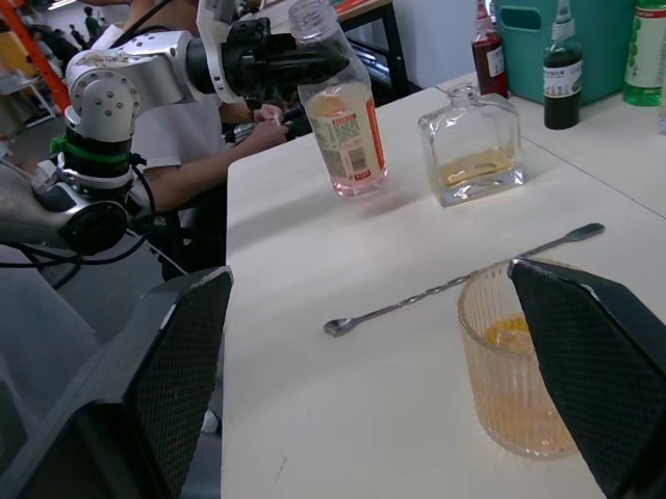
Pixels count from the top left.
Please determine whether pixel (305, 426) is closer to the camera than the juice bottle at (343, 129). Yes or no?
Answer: yes
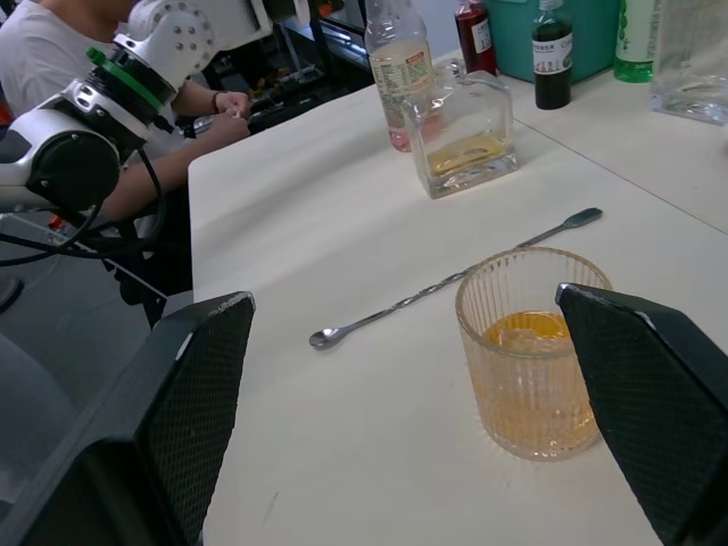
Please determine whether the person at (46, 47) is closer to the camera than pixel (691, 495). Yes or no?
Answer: no
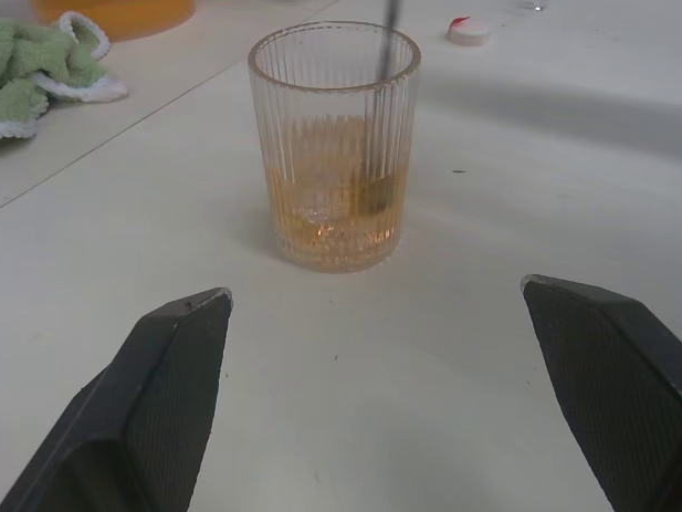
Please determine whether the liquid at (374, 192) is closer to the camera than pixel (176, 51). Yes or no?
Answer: yes
